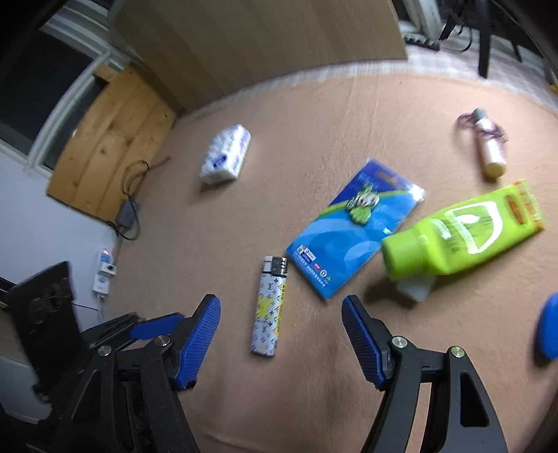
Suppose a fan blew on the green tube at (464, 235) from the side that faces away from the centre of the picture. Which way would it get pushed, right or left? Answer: Left.
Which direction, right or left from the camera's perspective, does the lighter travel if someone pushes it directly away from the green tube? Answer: Left.
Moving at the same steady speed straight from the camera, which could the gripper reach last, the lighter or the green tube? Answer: The lighter.
